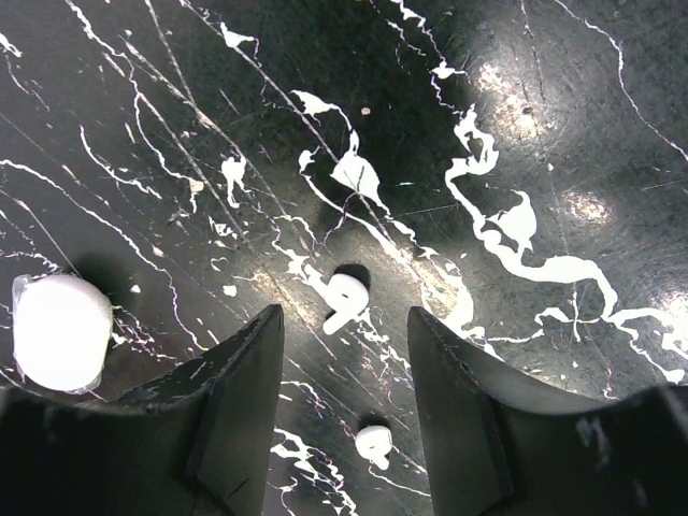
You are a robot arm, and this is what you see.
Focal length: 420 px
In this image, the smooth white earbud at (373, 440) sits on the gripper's right.
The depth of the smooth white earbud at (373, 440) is twenty-one centimetres.
